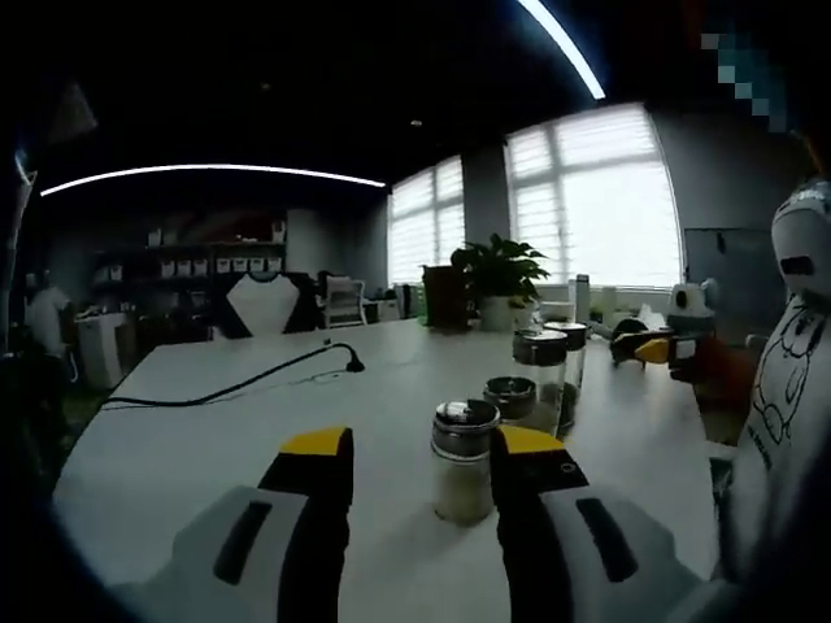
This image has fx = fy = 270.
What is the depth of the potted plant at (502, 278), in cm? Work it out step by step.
Actual size ≈ 30.1 cm
Endpoints: (467, 295), (537, 263)
Size in the image = √((537 - 467)² + (295 - 263)²) = 77 px
Depth = focal length × actual size / size in the image = 270 × 30.1 / 77 = 105.5 cm
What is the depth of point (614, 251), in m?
1.93
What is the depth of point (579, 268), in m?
2.22
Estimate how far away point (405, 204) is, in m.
4.15
